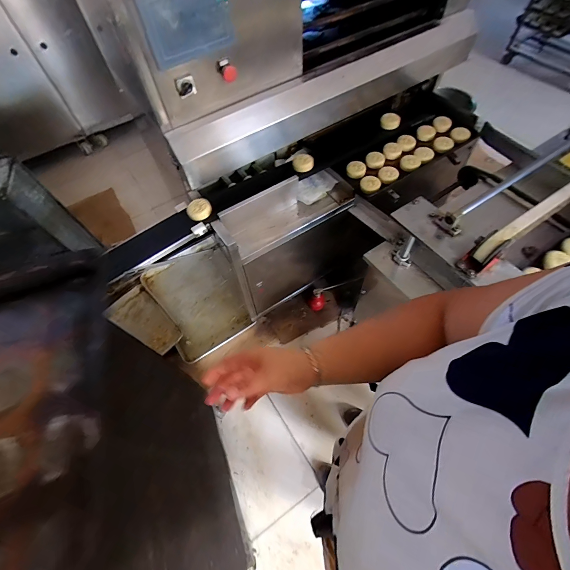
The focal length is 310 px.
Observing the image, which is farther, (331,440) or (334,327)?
(334,327)

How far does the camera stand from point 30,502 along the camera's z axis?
1.059 feet

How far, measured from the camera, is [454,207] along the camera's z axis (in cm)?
119.4

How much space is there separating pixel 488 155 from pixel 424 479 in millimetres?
2611

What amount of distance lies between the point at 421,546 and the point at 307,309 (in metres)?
1.392

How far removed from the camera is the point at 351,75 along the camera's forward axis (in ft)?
3.868

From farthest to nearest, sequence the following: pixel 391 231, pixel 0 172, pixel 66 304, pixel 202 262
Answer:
1. pixel 202 262
2. pixel 0 172
3. pixel 391 231
4. pixel 66 304

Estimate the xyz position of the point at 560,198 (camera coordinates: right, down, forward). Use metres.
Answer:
(0.655, -0.206, 0.743)

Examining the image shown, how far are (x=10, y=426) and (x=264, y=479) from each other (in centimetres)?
111.8

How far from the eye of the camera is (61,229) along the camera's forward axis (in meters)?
1.353

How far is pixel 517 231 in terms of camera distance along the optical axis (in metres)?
0.670

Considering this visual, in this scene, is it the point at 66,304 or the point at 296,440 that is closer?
the point at 66,304

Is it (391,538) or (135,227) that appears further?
(135,227)

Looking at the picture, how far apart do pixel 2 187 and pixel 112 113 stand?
142.5 cm

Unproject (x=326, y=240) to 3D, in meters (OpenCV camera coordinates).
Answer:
(0.209, -0.228, 1.591)

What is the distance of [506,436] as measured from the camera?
0.220 metres

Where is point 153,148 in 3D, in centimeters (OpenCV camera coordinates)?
(-61.9, -64.1, 146.8)

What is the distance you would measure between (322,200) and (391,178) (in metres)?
0.274

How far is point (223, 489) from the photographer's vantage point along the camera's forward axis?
3.252ft

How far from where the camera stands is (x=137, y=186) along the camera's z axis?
2.074 meters

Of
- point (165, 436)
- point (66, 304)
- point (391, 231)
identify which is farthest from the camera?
point (391, 231)

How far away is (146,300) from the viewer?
1.609 m

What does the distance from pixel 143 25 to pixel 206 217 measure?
1.564 ft
